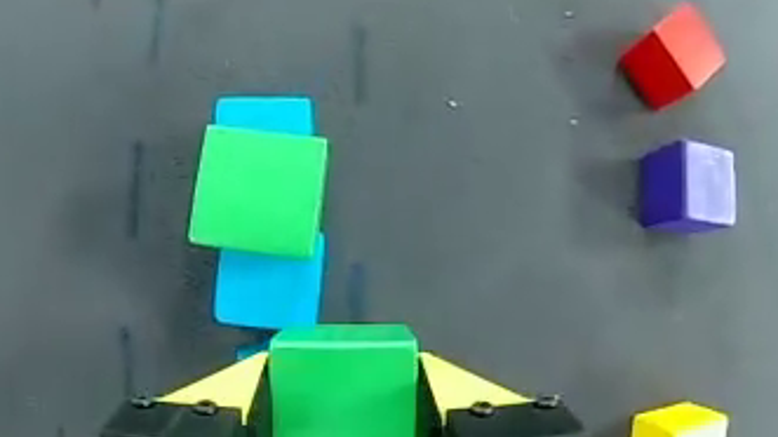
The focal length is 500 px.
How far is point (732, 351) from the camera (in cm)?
16.4
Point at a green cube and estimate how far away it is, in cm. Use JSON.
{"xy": [259, 186], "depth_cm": 11.7}
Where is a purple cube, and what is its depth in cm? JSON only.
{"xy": [687, 184], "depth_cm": 14.8}
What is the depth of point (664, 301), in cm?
16.9
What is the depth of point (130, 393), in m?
0.16
